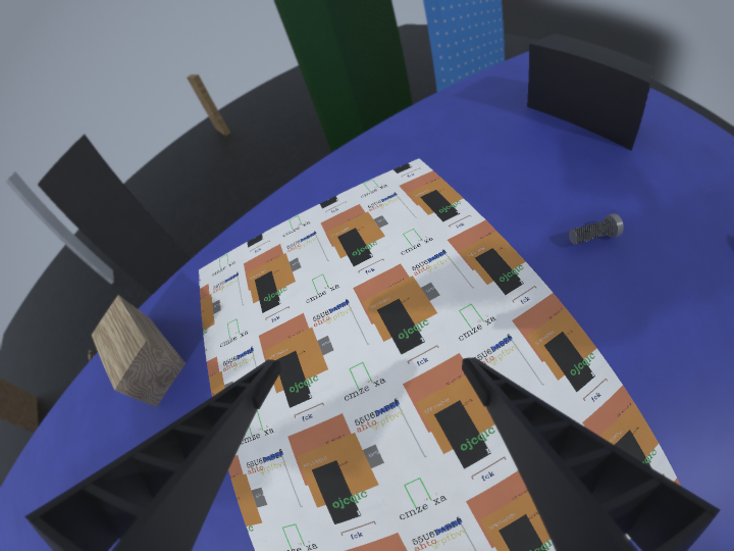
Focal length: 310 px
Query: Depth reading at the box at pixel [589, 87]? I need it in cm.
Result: Close to 19.4 cm.
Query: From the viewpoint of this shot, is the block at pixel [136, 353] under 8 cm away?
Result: no
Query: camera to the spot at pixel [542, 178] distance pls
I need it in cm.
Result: About 20.5 cm.
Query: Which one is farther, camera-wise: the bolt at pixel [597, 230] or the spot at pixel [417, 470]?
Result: Looks like the bolt at pixel [597, 230].
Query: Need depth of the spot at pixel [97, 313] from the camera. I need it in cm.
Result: 174.0 cm from the camera.
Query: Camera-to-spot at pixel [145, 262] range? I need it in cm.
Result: The camera is 125.4 cm from the spot at pixel [145, 262].
